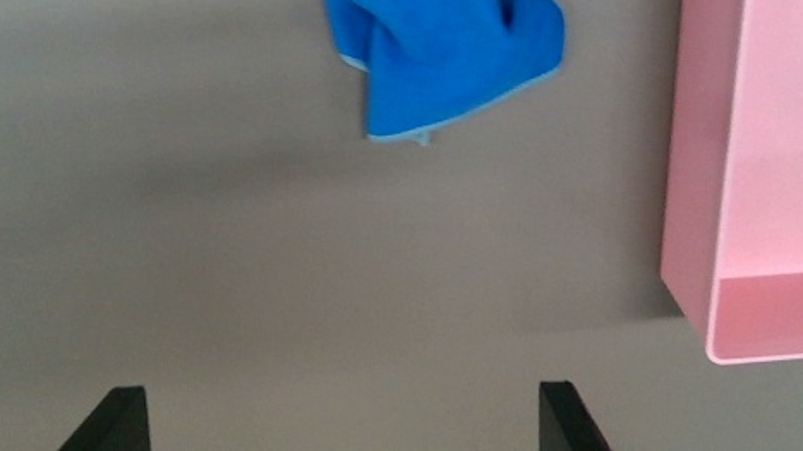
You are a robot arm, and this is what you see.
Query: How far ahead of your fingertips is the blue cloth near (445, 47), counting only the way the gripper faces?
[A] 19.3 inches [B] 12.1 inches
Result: B
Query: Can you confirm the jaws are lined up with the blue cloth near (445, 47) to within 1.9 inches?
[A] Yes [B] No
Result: B
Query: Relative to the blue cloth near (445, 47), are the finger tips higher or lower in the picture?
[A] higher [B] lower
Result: B
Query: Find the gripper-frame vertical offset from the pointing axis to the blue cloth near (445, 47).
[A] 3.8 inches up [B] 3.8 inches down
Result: A
